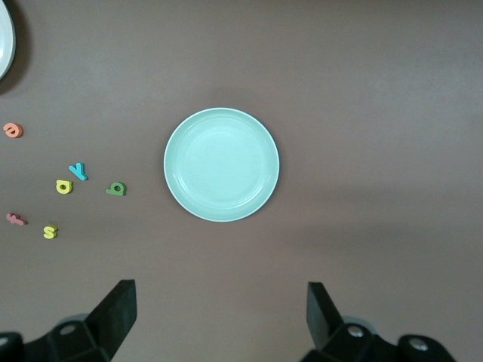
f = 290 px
the mint green plate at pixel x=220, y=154 left or right of hand = left
the mint green plate approach depth from the gripper tips (cm) = 36.7
the mint green plate vertical misalignment, end effector frame (cm; positive means down) = -6.8
